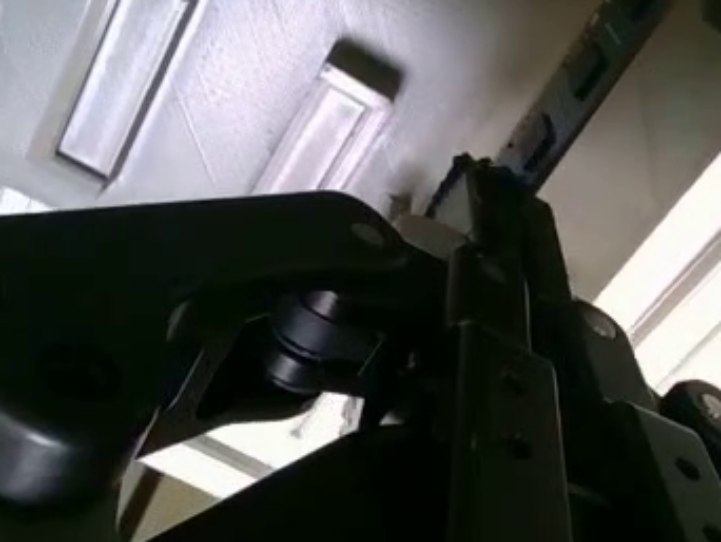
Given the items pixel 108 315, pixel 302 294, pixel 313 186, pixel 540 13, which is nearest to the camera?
pixel 108 315

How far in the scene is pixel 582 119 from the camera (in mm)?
145

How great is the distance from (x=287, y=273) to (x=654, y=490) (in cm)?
4.6

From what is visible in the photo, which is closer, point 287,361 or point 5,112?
point 287,361

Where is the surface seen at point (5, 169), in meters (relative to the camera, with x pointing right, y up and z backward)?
(-0.085, 0.024, -0.211)

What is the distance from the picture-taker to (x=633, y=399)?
4.08 inches

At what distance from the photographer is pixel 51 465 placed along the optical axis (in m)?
0.069

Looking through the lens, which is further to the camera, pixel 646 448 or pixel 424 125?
pixel 424 125

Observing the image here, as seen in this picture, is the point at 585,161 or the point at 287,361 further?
the point at 585,161

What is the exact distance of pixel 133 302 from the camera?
8.4cm

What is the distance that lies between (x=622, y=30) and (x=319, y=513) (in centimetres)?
10.4

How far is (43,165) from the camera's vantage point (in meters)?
0.200

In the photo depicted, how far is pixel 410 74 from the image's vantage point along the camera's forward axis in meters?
0.186

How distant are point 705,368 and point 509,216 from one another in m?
0.121

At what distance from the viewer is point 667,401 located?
11.0 cm

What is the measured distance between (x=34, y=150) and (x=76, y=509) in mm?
143

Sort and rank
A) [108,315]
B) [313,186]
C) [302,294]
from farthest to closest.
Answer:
[313,186] → [302,294] → [108,315]

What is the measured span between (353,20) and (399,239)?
86 mm

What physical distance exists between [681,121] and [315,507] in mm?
144

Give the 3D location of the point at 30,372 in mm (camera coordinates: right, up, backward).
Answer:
(-27, -8, -72)

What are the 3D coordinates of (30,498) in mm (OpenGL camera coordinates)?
(-26, -18, -70)

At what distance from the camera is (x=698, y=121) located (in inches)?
7.25

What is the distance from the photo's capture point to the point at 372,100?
0.181m
